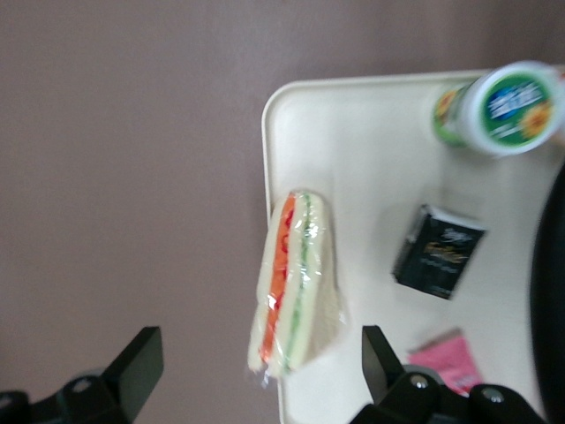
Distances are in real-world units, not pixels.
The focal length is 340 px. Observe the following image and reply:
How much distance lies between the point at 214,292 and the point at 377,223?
17.8cm

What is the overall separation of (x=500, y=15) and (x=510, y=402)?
298mm

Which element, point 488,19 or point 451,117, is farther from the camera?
point 488,19

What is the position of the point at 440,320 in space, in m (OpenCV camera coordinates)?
(0.154, 0.107, 0.336)

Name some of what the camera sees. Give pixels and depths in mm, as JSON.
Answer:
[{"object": "black box", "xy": [440, 249], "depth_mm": 290}, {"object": "sandwich", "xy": [292, 283], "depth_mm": 286}, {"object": "green-labelled cup", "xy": [498, 106], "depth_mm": 208}, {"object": "cream tray", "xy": [353, 168], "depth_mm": 307}]

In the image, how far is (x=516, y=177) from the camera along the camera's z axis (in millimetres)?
298

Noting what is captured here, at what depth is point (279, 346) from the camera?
0.949ft

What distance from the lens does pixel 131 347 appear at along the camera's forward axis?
0.119m

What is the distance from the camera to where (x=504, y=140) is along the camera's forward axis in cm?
21.2

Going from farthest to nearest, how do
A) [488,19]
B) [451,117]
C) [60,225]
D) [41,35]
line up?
[60,225] > [41,35] > [488,19] > [451,117]

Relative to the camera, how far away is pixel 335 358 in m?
0.356

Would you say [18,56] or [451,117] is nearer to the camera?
[451,117]

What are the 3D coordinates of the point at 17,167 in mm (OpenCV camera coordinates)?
(-268, -45, 336)

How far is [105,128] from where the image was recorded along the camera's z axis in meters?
0.319

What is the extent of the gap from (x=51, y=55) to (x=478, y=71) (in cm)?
37.5

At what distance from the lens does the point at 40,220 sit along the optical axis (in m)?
0.348

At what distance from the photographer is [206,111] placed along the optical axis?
30.7 centimetres

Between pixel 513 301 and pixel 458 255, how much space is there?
95 mm
